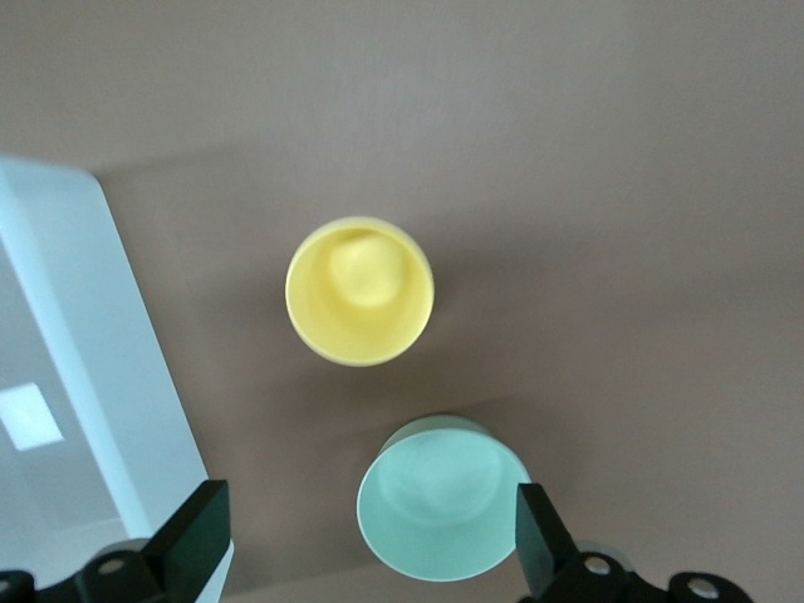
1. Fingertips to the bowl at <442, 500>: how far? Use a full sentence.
From the end effector fingertips to the bowl at <442, 500> it is 0.238 metres.
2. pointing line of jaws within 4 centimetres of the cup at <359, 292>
No
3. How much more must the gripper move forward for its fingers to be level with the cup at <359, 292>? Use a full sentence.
The along-axis distance from the fingertips to the cup at <359, 292> works out to 0.177 metres.
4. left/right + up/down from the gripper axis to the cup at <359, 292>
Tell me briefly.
Go 0.022 metres left and 0.057 metres up.
